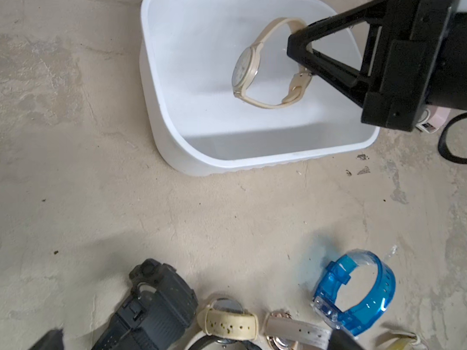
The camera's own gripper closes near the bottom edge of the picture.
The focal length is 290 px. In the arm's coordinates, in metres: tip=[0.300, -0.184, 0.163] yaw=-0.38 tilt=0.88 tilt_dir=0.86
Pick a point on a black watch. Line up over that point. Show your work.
Black watch: at (152, 319)
Spot straight below the gripper: (146, 319)
Offset right in the image ≈ 0.003 m
Offset up in the image ≈ 0.000 m
Image right, in the arm's axes = (cos(yaw), sin(yaw)) = (cos(-0.38), sin(-0.38)) = (0.929, -0.371)
Image up, in the arm's axes = (-sin(yaw), cos(yaw)) = (0.371, 0.929)
Move = offset right · image right + offset up · image up = 0.003 · (0.929, -0.371) + 0.000 · (0.371, 0.929) = (0.003, -0.001) m
New position = tip + move = (0.300, -0.184) + (0.003, -0.001) = (0.303, -0.185) m
Distance to move = √(0.003² + (-0.001)²) = 0.003 m
Already lined up (within 0.02 m)? 0.003 < 0.02, so yes
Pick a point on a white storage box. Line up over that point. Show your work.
White storage box: at (204, 18)
Spot straight below the gripper: (146, 319)
Offset right in the image ≈ 0.049 m
Offset up in the image ≈ 0.251 m
Image right, in the arm's axes = (cos(yaw), sin(yaw)) = (cos(-0.38), sin(-0.38)) = (0.929, -0.371)
Image up, in the arm's axes = (-sin(yaw), cos(yaw)) = (0.371, 0.929)
Move = offset right · image right + offset up · image up = 0.049 · (0.929, -0.371) + 0.251 · (0.371, 0.929) = (0.139, 0.215) m
New position = tip + move = (0.300, -0.184) + (0.139, 0.215) = (0.439, 0.031) m
Distance to move = √(0.139² + 0.215²) = 0.256 m
Already lined up (within 0.02 m)? 0.256 ≥ 0.02, so no
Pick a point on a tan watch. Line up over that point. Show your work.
Tan watch: at (247, 65)
Spot straight below the gripper: (146, 319)
Offset right in the image ≈ 0.062 m
Offset up in the image ≈ 0.164 m
Image right, in the arm's axes = (cos(yaw), sin(yaw)) = (cos(-0.38), sin(-0.38)) = (0.929, -0.371)
Image up, in the arm's axes = (-sin(yaw), cos(yaw)) = (0.371, 0.929)
Move = offset right · image right + offset up · image up = 0.062 · (0.929, -0.371) + 0.164 · (0.371, 0.929) = (0.118, 0.129) m
New position = tip + move = (0.300, -0.184) + (0.118, 0.129) = (0.418, -0.055) m
Distance to move = √(0.118² + 0.129²) = 0.175 m
Already lined up (within 0.02 m)? 0.175 ≥ 0.02, so no
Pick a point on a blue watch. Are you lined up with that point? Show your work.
Blue watch: at (359, 317)
Spot straight below the gripper: (146, 319)
Offset right in the image ≈ 0.185 m
Offset up in the image ≈ -0.007 m
Image right, in the arm's axes = (cos(yaw), sin(yaw)) = (cos(-0.38), sin(-0.38)) = (0.929, -0.371)
Image up, in the arm's axes = (-sin(yaw), cos(yaw)) = (0.371, 0.929)
Move = offset right · image right + offset up · image up = 0.185 · (0.929, -0.371) + (-0.007) · (0.371, 0.929) = (0.169, -0.075) m
New position = tip + move = (0.300, -0.184) + (0.169, -0.075) = (0.469, -0.259) m
Distance to move = √(0.169² + (-0.075)²) = 0.185 m
Lined up (within 0.02 m)? 0.185 ≥ 0.02, so no
